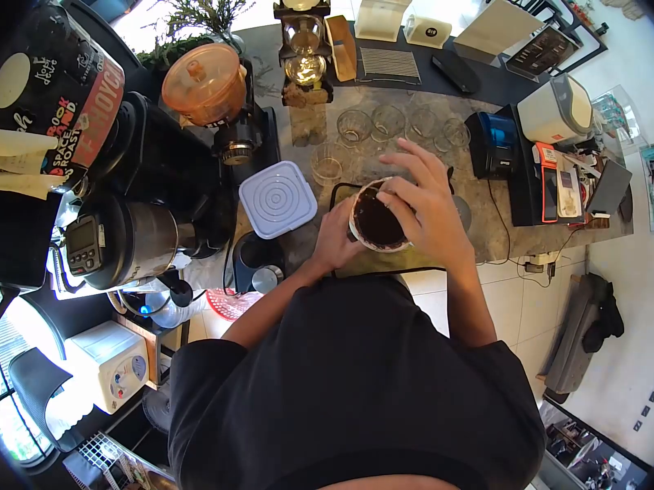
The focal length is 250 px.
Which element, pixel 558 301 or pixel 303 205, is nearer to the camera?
pixel 303 205

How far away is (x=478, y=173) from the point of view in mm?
572

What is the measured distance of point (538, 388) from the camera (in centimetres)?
170.0

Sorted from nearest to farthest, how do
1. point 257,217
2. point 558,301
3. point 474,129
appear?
point 257,217
point 474,129
point 558,301

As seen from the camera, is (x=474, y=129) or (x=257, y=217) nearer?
(x=257, y=217)

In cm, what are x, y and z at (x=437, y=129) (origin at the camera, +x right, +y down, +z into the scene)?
(28.8, -30.8, 56.8)

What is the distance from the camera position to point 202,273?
0.568 m

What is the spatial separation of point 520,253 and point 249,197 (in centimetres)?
75.3

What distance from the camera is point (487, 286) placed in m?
1.593

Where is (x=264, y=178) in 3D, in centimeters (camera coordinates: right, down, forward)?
(-10.1, -10.6, 38.4)

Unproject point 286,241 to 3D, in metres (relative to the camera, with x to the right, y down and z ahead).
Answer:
(-0.092, -0.008, 0.568)

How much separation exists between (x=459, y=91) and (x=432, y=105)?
0.122 metres

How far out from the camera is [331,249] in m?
0.483

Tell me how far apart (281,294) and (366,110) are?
48.0 cm

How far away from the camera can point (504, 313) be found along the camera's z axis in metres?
1.616

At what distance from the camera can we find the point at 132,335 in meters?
0.962

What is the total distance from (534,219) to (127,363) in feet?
5.760

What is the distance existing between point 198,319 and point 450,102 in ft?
5.751

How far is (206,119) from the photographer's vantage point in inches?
10.39

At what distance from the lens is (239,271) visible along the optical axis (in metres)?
0.573

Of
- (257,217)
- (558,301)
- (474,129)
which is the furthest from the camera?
(558,301)

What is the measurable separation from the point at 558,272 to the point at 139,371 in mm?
3223
